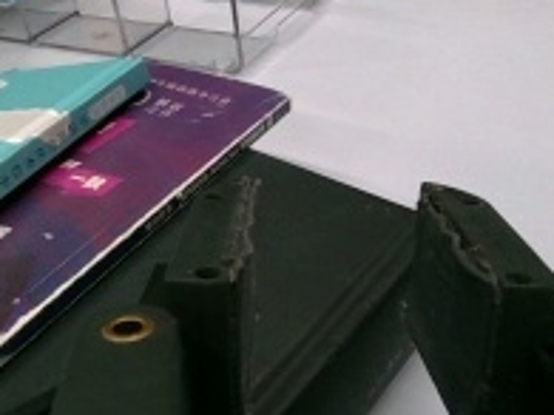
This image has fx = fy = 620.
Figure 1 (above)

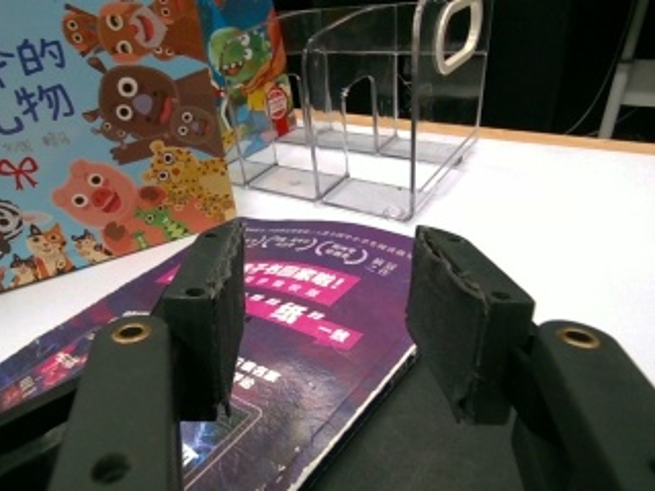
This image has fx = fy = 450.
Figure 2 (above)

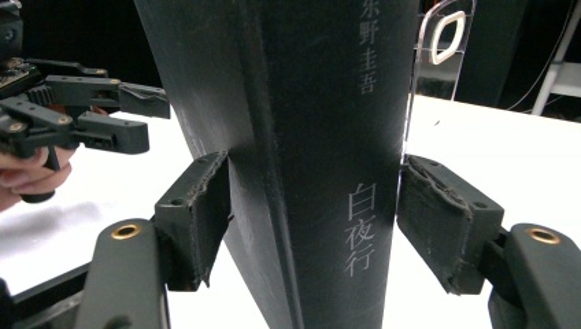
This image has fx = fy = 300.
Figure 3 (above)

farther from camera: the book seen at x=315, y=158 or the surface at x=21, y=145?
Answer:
the surface at x=21, y=145
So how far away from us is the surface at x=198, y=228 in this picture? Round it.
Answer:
0.07 meters
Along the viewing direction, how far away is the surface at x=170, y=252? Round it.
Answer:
0.07 meters
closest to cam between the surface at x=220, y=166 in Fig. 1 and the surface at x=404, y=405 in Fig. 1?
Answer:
the surface at x=404, y=405 in Fig. 1
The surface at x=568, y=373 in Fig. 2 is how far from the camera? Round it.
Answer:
0.06 meters
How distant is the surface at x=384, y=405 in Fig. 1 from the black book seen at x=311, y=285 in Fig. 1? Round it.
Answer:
0.04 meters
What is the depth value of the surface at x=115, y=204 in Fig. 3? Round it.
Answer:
0.30 meters
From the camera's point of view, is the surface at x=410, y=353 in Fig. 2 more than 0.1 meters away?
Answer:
yep
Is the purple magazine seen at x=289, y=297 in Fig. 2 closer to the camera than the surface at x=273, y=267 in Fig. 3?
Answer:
nope
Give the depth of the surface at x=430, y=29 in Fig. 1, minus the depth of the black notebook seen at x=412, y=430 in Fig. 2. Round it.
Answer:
0.23 meters
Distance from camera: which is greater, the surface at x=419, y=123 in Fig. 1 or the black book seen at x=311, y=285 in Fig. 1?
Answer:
the surface at x=419, y=123 in Fig. 1
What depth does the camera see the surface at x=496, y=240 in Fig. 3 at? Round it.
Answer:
0.07 meters
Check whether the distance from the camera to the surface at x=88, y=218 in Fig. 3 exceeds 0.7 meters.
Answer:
nope
